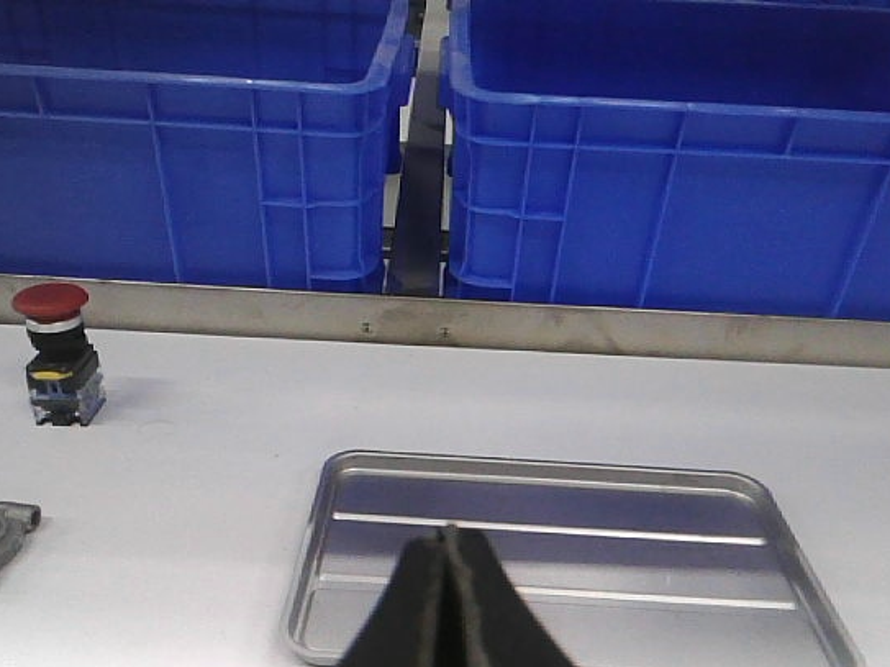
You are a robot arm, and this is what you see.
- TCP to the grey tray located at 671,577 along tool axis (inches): 9
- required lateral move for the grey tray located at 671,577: right
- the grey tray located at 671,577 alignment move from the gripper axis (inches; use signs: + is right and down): [4, 6]
